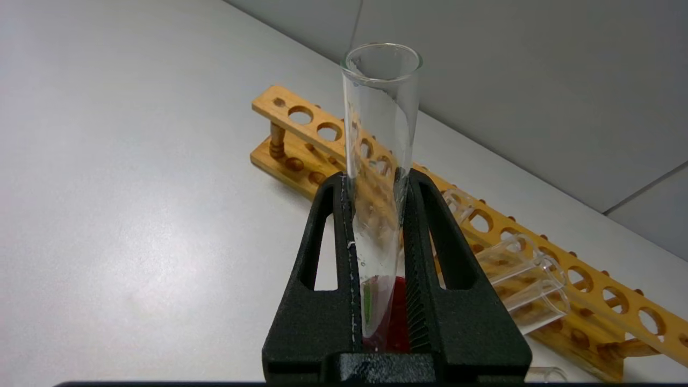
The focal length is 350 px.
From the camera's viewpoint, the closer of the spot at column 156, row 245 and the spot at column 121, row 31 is the spot at column 156, row 245.
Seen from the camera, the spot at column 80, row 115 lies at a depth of 35.9 cm.
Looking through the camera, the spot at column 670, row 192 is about 39.1 cm away.
